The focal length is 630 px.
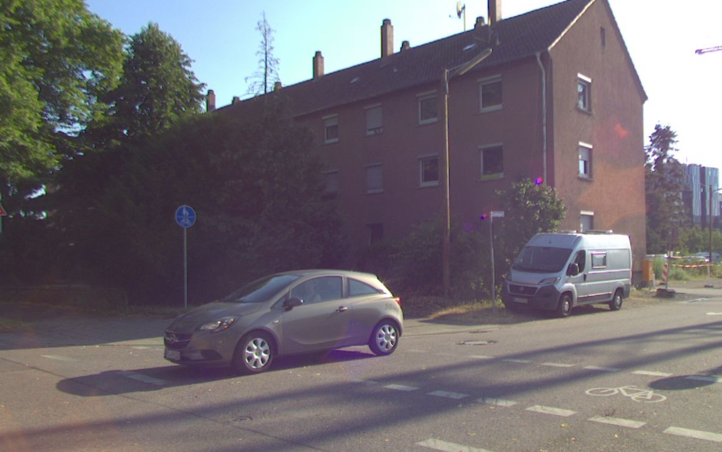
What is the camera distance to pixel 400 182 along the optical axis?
29.0 m

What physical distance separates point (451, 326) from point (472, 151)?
12249 mm

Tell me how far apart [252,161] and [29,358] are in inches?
430

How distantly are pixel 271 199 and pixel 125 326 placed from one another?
646 centimetres

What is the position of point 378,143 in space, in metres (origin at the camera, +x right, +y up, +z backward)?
(0.90, 3.84, -30.15)

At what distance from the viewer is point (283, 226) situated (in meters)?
20.6

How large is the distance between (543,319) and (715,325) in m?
4.70

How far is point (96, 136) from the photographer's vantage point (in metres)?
29.4

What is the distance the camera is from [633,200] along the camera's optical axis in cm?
2867

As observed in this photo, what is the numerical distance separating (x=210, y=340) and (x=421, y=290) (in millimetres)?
12920

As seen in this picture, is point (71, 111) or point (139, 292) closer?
point (139, 292)

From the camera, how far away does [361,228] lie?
30.8 m

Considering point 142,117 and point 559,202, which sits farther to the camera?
point 142,117

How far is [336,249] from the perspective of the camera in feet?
76.5

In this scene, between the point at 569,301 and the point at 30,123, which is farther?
the point at 30,123

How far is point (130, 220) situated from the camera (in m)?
20.1

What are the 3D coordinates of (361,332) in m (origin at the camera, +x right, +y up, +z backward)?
(0.03, -1.71, -10.32)

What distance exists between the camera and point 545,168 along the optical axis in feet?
77.1

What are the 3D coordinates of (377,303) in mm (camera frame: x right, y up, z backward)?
(296, -1263, -10534)

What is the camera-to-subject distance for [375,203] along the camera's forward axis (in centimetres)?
3014

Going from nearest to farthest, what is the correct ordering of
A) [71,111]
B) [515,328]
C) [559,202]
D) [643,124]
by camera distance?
[515,328], [559,202], [71,111], [643,124]

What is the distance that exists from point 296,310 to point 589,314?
42.0 ft

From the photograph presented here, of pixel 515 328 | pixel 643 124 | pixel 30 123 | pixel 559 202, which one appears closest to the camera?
pixel 515 328
